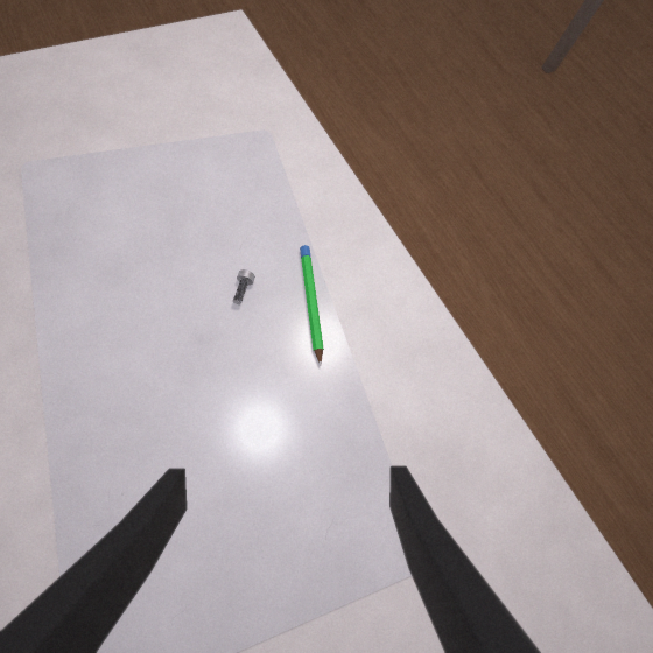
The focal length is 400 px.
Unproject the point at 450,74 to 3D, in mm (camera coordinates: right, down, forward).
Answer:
(496, -1009, 1613)

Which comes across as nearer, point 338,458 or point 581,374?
point 338,458

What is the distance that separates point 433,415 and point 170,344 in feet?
0.761

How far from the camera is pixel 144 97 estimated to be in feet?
1.441

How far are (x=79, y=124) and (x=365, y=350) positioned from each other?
0.372 m

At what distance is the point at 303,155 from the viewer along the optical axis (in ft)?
1.440

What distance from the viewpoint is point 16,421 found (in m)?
0.304

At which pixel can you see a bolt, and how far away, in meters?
[243,285], 0.357 meters

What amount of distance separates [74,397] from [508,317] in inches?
46.50

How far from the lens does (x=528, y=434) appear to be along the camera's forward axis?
0.355 metres

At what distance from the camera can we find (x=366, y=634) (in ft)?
0.930

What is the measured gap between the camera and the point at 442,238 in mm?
1301

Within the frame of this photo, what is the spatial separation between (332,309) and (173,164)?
22.1 cm

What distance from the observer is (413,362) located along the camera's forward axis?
366 millimetres

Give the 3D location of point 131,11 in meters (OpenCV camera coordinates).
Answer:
(-0.727, -1.174, 1.502)

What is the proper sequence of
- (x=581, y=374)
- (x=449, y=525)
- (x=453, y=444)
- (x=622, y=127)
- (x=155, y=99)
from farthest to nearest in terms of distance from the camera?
(x=622, y=127) > (x=581, y=374) > (x=155, y=99) > (x=453, y=444) > (x=449, y=525)

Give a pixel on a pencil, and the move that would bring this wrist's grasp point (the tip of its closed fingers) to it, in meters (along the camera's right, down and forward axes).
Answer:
[311, 302], offset (-0.001, -0.072, 0.234)

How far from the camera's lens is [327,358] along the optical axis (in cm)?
35.3

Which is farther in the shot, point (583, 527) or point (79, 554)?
point (583, 527)
